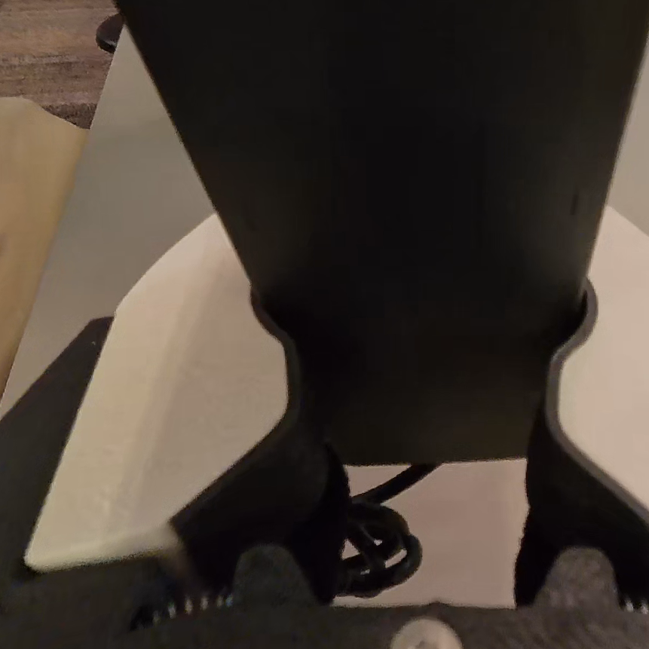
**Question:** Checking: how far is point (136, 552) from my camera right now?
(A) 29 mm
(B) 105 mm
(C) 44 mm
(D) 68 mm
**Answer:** D

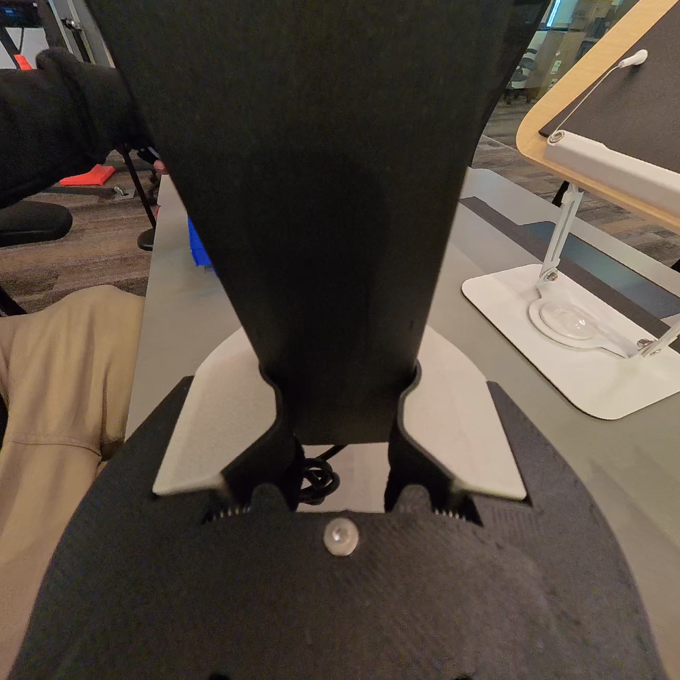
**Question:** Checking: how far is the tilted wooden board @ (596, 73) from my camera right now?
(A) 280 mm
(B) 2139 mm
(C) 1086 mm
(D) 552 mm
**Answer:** A

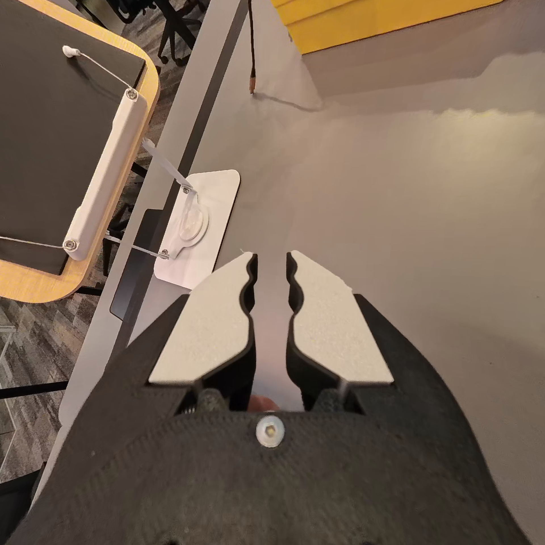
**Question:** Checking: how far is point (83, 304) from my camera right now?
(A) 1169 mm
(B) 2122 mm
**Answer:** B

